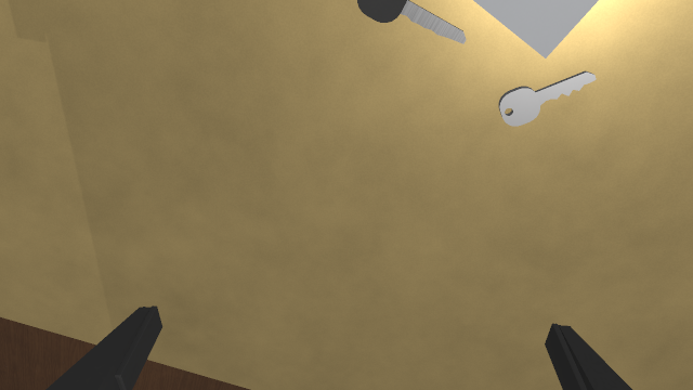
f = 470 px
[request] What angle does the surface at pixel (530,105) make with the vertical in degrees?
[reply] 90
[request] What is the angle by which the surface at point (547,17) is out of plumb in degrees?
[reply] 90
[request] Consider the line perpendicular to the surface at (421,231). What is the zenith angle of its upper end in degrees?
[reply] 0
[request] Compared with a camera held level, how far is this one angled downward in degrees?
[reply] 61
